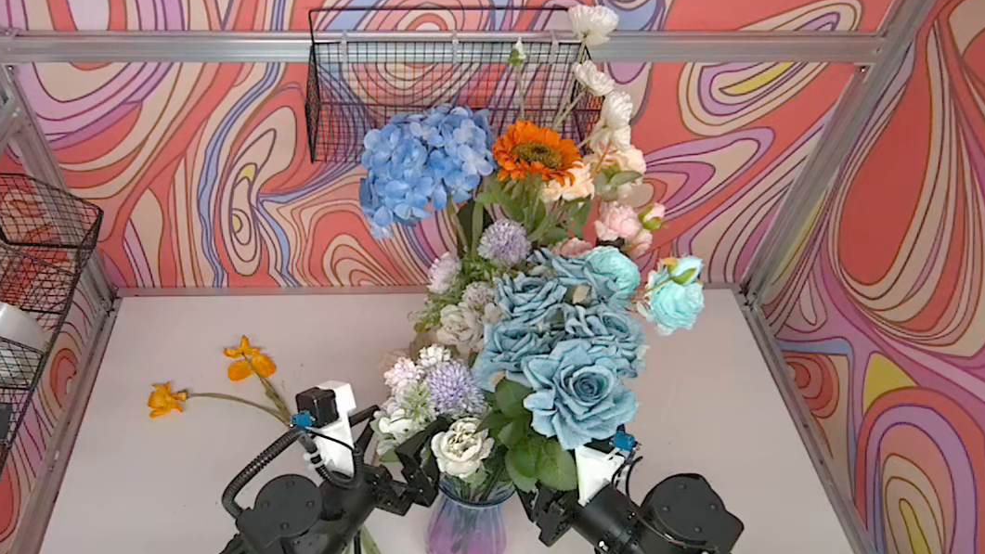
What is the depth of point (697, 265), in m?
0.664
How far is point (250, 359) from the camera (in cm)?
110.5
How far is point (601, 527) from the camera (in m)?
0.630
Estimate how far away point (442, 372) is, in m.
0.708
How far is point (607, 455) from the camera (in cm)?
59.4
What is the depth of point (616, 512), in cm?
62.6
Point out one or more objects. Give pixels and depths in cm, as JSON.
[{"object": "blue hydrangea stem", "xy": [409, 169], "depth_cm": 72.6}, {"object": "cream pink rose stem", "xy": [620, 170], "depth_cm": 85.0}]
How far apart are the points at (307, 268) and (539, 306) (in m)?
0.710
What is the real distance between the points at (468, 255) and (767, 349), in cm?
70.0
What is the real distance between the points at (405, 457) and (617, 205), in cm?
42.2
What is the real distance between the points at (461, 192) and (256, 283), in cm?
62.5
